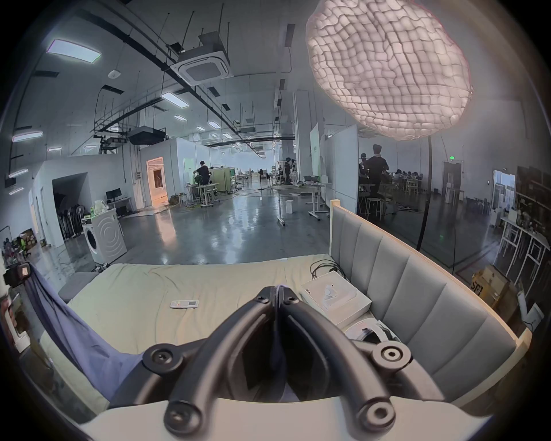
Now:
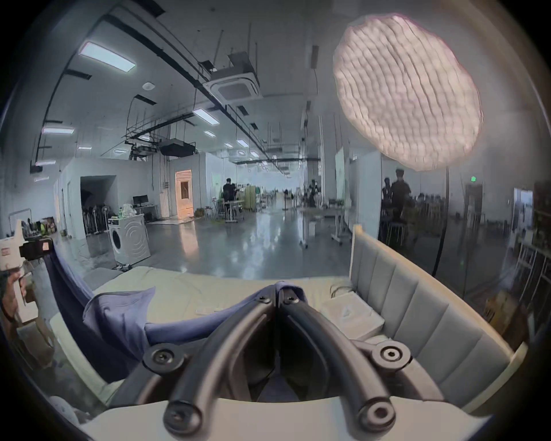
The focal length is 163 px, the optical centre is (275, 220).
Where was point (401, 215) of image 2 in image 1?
[378, 190]
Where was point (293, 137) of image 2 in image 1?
[266, 117]
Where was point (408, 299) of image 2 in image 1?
[396, 278]
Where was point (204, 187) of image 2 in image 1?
[177, 173]
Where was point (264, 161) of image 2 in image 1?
[238, 142]
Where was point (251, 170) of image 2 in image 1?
[225, 152]
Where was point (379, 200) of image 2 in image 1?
[356, 176]
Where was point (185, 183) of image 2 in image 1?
[158, 172]
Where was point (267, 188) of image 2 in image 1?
[242, 169]
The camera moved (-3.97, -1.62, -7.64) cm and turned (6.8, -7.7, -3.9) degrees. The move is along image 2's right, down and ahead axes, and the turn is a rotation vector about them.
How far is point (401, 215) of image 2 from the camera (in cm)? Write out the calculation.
Same point in image 1: (378, 190)
Lens distortion: too large to triangulate
Estimated depth ≈ 339.3 cm
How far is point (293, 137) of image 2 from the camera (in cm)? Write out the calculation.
Same point in image 1: (266, 117)
Lens distortion: too large to triangulate
Estimated depth ≈ 730.9 cm
